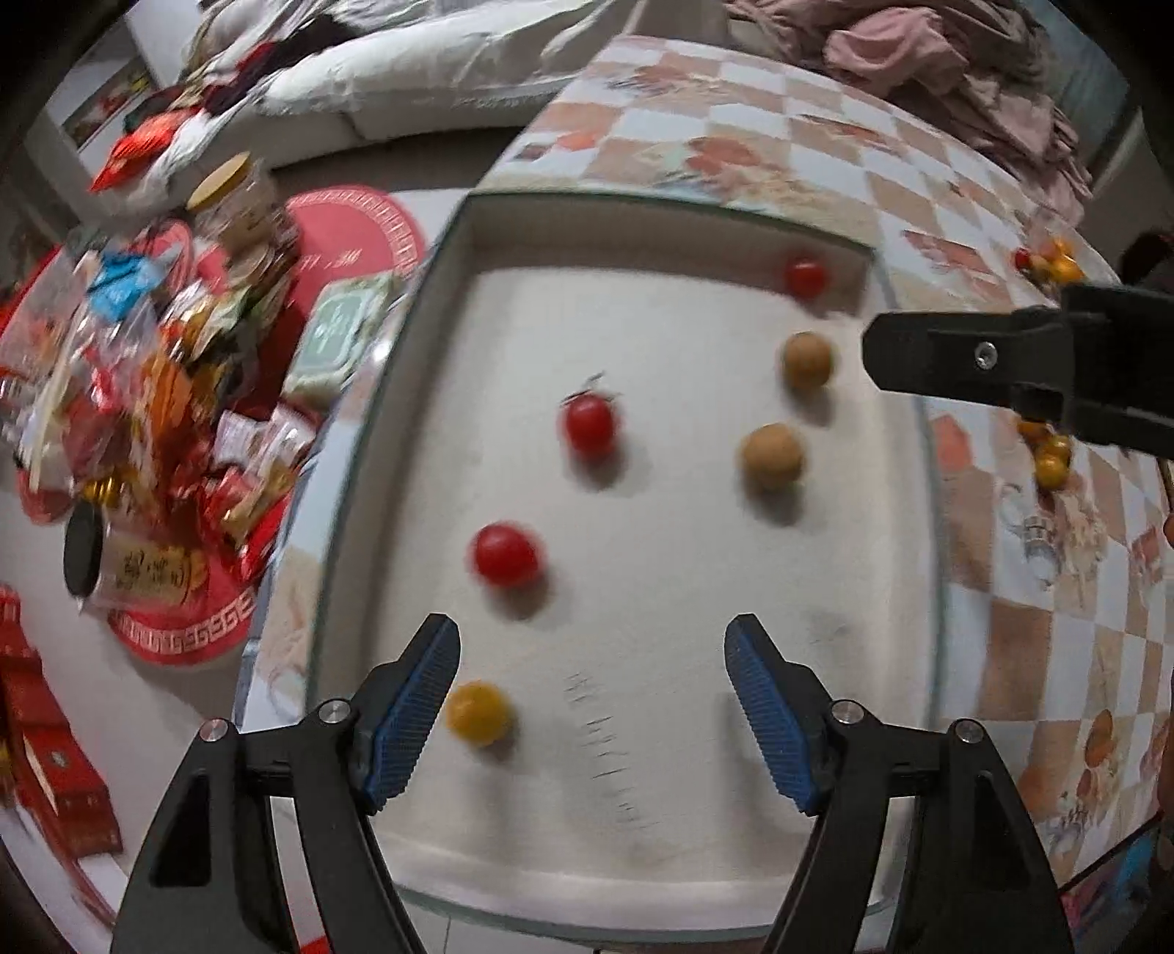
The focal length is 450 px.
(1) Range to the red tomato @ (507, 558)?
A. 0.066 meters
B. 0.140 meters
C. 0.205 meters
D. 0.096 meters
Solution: B.
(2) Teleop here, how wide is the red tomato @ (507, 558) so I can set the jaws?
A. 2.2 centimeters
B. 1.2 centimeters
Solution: A.
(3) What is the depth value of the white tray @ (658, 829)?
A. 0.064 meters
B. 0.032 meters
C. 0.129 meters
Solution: C.
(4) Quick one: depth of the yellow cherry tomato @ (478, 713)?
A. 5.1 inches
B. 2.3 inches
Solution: A.
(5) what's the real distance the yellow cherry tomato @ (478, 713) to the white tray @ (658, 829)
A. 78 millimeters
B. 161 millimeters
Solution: A.
